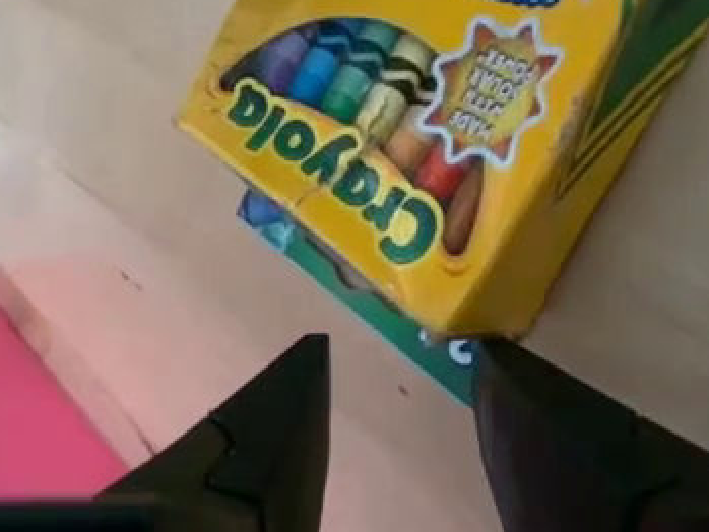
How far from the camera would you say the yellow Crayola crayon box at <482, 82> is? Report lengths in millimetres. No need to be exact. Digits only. 92
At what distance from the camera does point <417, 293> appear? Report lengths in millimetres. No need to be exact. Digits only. 93
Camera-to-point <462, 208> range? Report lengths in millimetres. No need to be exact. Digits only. 91
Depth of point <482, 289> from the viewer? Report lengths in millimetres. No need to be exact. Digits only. 91
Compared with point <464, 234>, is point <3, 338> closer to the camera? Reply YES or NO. NO
